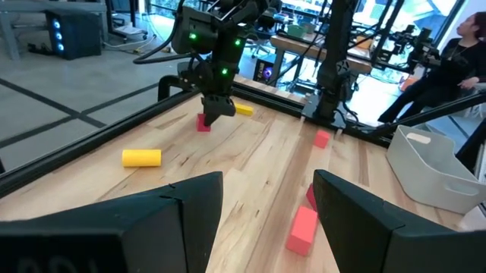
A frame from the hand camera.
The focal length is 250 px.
If you extend the line from the orange block seen at <302, 230> through the yellow block seen at <135, 158> beyond the yellow block seen at <135, 158>, does it keep heading right or left horizontally? Return JSON.

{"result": "left"}

If I crop a thin strip at a time from the right side, which of the orange block seen at <302, 230> or the yellow block seen at <135, 158> stays in the picture longer? Return JSON.

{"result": "the yellow block"}

Starting a slow upward pan at the bottom of the picture, which would a viewer see before the other: the orange block seen at <302, 230> or the yellow block seen at <135, 158>? Return JSON.

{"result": "the orange block"}

